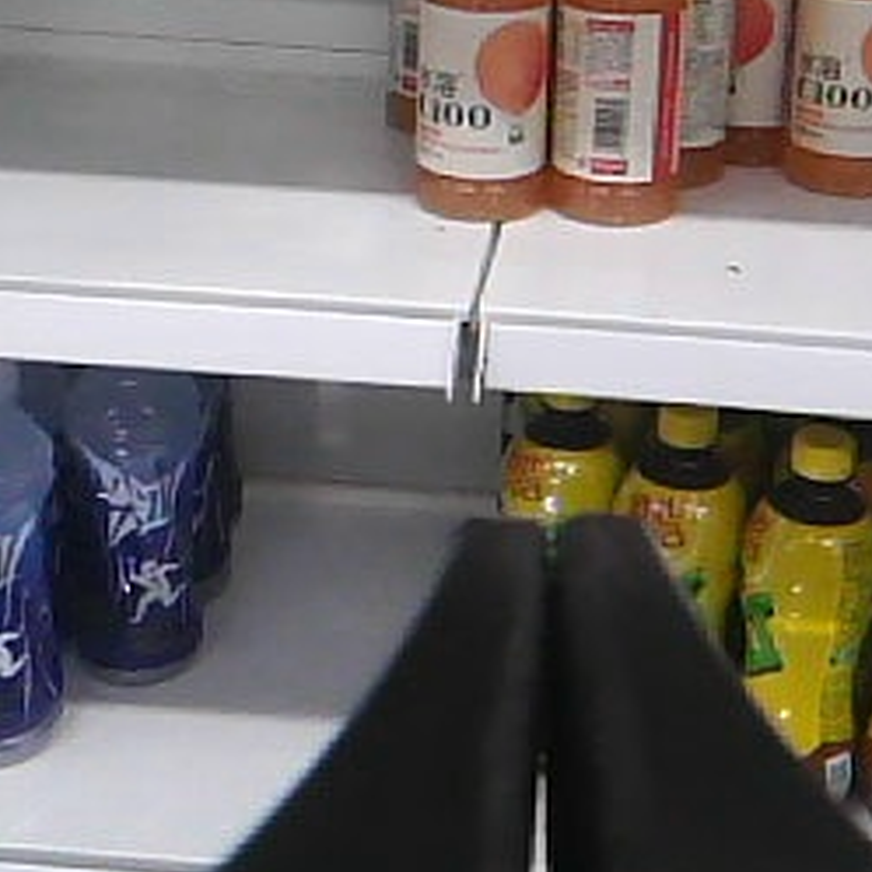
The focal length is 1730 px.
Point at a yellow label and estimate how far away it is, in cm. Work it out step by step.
Pixel: (810, 572)
Edge pixels: (743, 623), (864, 639)
Apparent size = √((864 - 743)² + (639 - 623)²) = 122 px
Real size ≈ 5.9 cm
Depth = focal length × real size / apparent size = 1730 × 5.9 / 122 = 83.7 cm
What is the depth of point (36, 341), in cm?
73.8
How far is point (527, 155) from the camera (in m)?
0.83
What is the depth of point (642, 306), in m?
0.75
